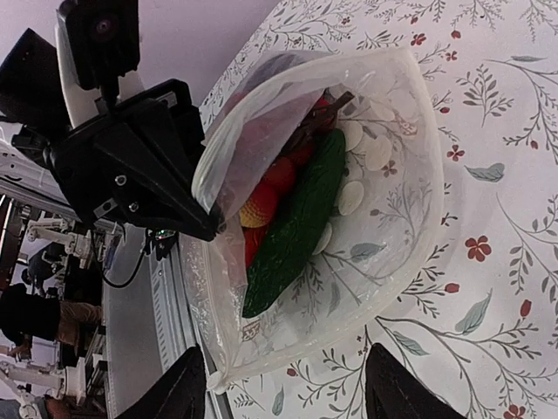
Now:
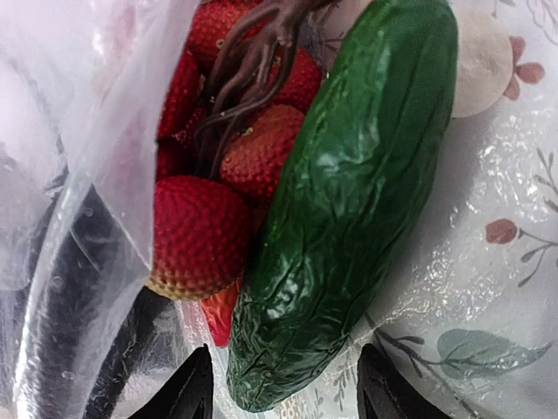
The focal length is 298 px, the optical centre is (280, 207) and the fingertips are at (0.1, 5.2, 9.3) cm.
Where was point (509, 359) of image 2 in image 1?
[375, 250]
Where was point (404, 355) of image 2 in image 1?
[336, 260]
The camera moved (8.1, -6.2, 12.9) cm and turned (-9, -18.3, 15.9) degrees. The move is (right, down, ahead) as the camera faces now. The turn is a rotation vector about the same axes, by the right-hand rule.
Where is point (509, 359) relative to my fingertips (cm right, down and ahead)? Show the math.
Match in image 1: (375, 250)
Lens distortion: too large to triangulate
Depth by eye ≈ 4.7 cm
Right of the camera ≈ 5.2 cm
Down from the camera ≈ 3.4 cm
From the fingertips = (right, down, depth) - fingertips = (5.2, 3.4, 4.7) - (0.1, 5.2, 9.3) = (5.1, -1.8, -4.6) cm
Would closing now pinch that exact spot? no
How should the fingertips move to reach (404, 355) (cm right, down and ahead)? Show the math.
Match in image 1: (336, 260)
Lens distortion: too large to triangulate
Depth by eye ≈ 7.8 cm
Right of the camera ≈ 3.8 cm
Down from the camera ≈ 4.5 cm
From the fingertips = (right, down, depth) - fingertips = (3.8, 4.5, 7.8) - (0.1, 5.2, 9.3) = (3.7, -0.7, -1.5) cm
Would closing now pinch that exact spot? maybe
